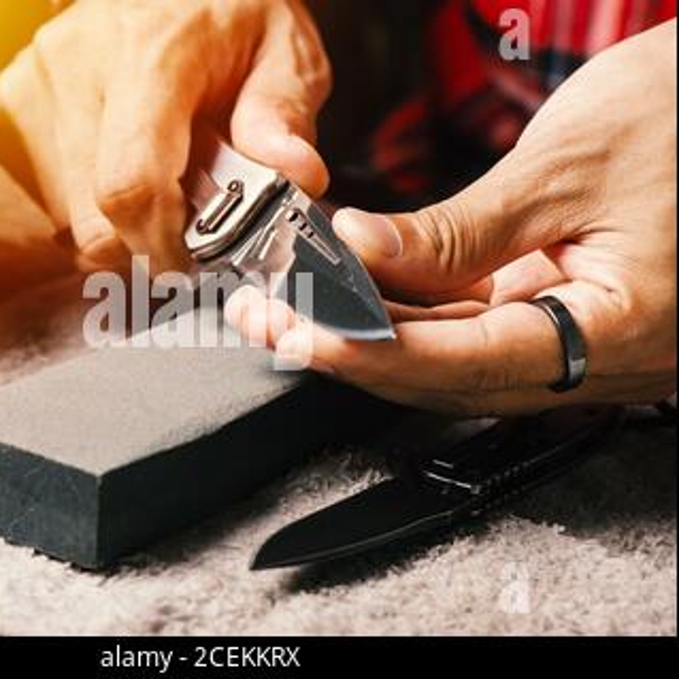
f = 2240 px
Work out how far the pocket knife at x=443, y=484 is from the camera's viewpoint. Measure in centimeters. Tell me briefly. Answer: The camera sees the pocket knife at x=443, y=484 at a depth of 74.6 centimeters.
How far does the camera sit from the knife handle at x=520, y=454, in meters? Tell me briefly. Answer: Relative to the camera, the knife handle at x=520, y=454 sits at a depth of 0.763 meters.
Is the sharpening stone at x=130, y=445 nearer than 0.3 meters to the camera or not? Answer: no
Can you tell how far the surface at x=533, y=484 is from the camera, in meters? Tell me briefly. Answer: The surface at x=533, y=484 sits 0.764 meters from the camera.
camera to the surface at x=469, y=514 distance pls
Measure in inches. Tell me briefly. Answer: The surface at x=469, y=514 lies at roughly 29.3 inches from the camera.
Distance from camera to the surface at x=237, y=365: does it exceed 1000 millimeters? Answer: no
